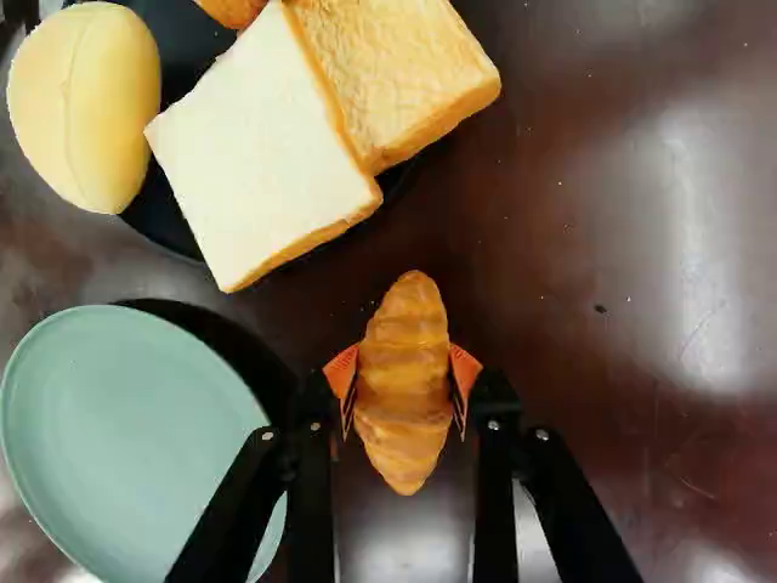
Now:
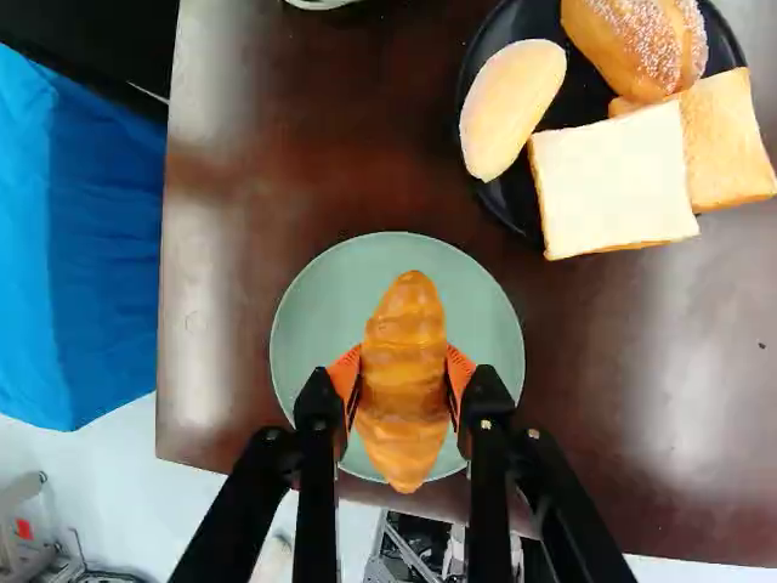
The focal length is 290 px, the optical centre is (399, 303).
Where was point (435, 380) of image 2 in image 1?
moved
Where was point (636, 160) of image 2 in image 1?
[260, 118]
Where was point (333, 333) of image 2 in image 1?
[74, 449]
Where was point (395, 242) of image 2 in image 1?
[73, 324]
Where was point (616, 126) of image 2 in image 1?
[219, 78]
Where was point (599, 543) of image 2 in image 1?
on the gripper
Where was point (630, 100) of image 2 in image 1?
[236, 30]
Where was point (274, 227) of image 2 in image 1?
out of view
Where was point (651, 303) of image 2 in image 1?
hidden
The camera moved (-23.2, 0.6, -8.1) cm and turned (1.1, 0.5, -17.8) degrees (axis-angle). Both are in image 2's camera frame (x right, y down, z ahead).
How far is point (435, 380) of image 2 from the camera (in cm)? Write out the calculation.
Match in image 1: it moved, so can't triangulate
Depth: about 16.2 cm
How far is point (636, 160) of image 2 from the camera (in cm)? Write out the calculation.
Match in image 1: (260, 118)
Lens distortion: small
With the camera's turn undone = (260, 118) rotated by (-1.1, -0.5, 17.8) degrees = (321, 92)
Disparity in x = 321 - 636 = -315 px
Pixels from centre = 321 - 399 = -78 px
Depth = (focal length * move right - pixels from centre * move ahead) / disparity = (290 * (-23.2) - (-78) * (-8.1)) / (-315) = (-6728 - 631.8) / (-315) = -7359.8 / (-315) = 23.4 cm
